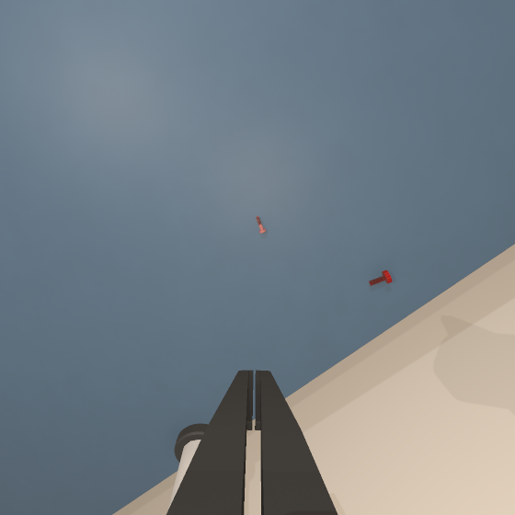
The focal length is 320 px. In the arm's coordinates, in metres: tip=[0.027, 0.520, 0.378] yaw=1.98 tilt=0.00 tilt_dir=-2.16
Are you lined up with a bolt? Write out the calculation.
Bolt: pixel (260, 225)
Spot straight below the gripper: (256, 233)
Error right in the picture ≈ 0.006 m
Error up in the picture ≈ 0.013 m
Picture right, in the arm's axes = (cos(yaw), sin(yaw)) = (cos(1.98), sin(1.98)) = (-0.398, 0.917)
Picture up, in the arm's axes = (-sin(yaw), cos(yaw)) = (-0.917, -0.398)
Move = error right * picture right + error up * picture up = 0.006 * (-0.398, 0.917) + 0.013 * (-0.917, -0.398) = (-0.014, 0.000) m
Target = tip + move = (0.027, 0.520) + (-0.014, 0.000) = (0.013, 0.520) m
Length of the move = sqrt((-0.014)^2 + 0.000^2) = 0.014 m
Lined up (within 0.02 m)? 0.014 < 0.02, so yes
